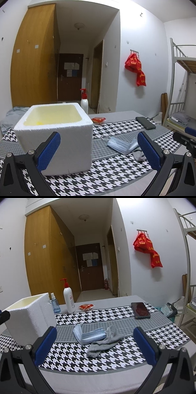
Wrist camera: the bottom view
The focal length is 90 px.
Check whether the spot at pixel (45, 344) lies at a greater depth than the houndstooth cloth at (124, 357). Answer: no
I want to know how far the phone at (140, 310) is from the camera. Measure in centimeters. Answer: around 42.3 cm
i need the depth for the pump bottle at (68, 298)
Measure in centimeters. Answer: around 48.0 cm
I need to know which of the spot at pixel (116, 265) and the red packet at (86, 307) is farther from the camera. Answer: the spot at pixel (116, 265)
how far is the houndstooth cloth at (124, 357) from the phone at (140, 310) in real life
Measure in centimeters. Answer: around 27.5 cm
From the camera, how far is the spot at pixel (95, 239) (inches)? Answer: around 135.7 in
